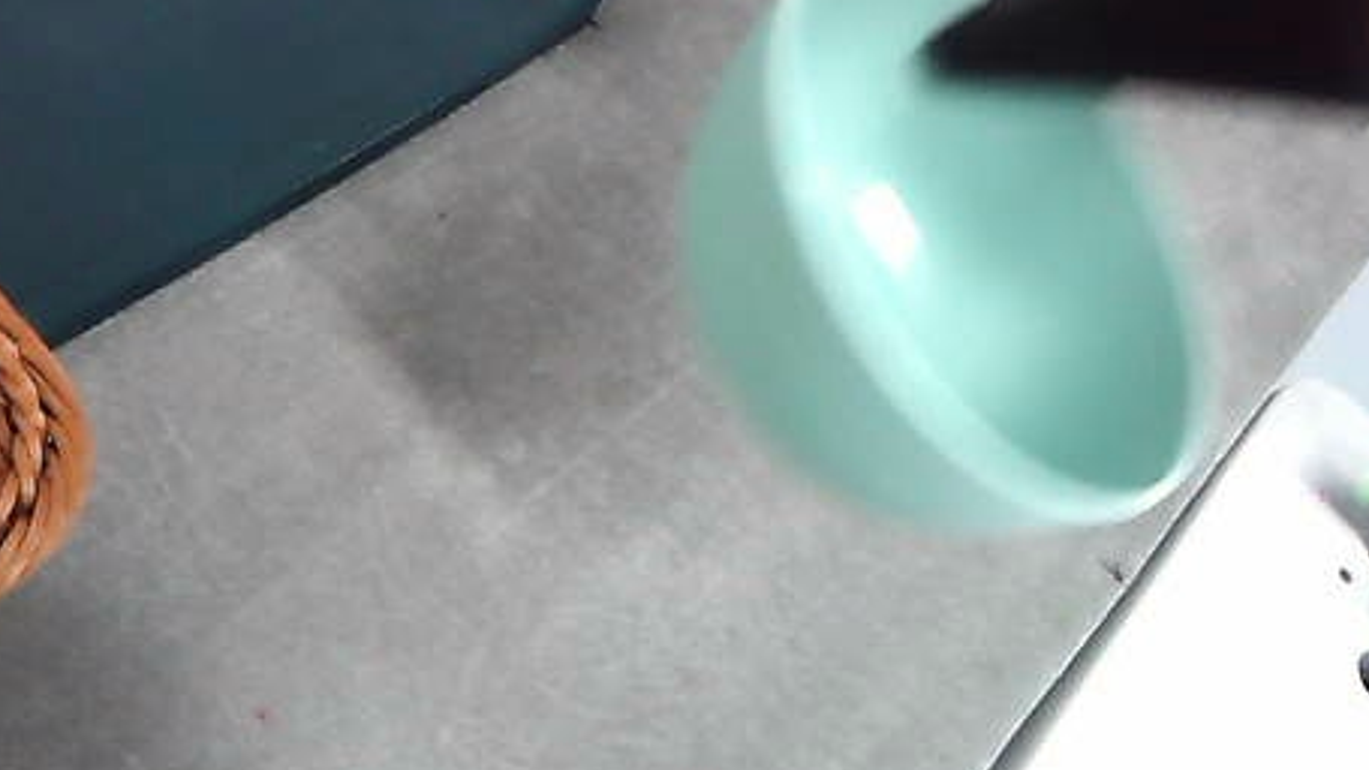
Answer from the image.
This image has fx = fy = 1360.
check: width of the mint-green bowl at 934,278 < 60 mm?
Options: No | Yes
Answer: No
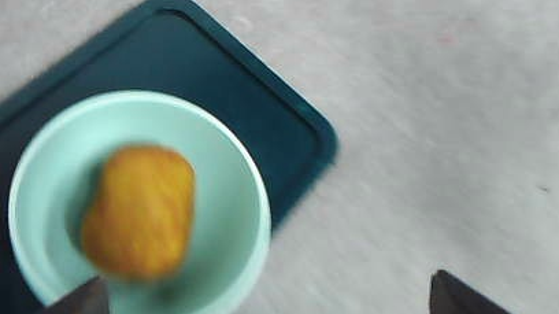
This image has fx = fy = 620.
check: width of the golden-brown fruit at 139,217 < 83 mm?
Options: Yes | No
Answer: Yes
